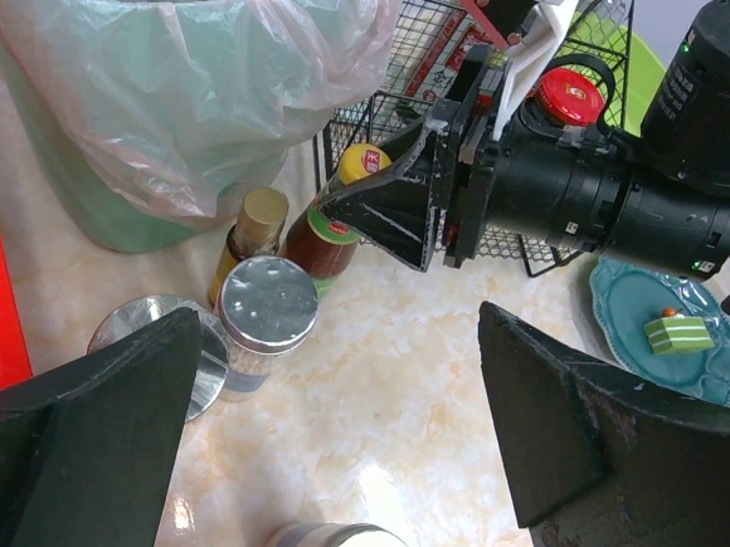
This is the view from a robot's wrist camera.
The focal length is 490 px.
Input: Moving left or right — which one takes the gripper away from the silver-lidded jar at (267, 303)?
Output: right
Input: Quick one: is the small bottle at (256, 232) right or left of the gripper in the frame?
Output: left
